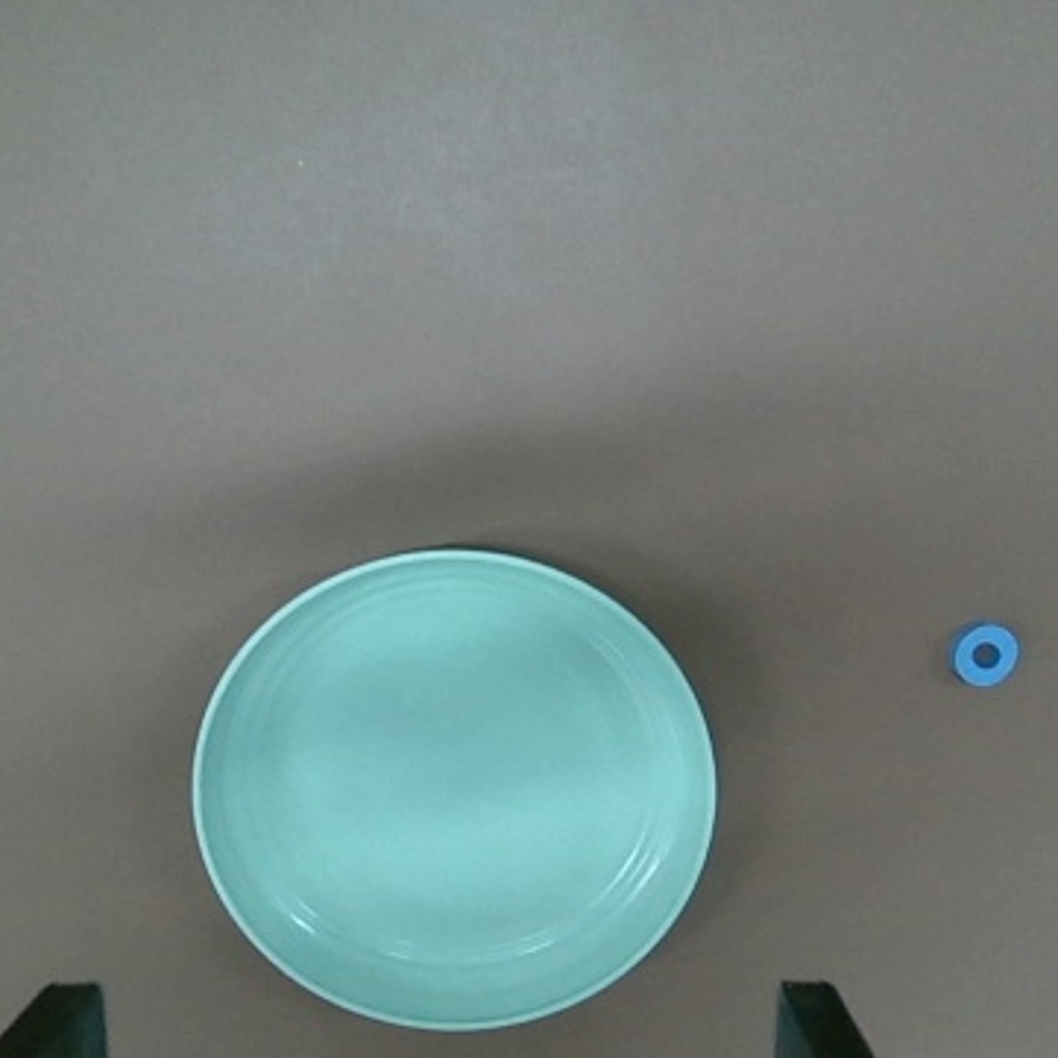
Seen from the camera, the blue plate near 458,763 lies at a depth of 17.7 inches.
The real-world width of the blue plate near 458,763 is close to 7.8 inches.
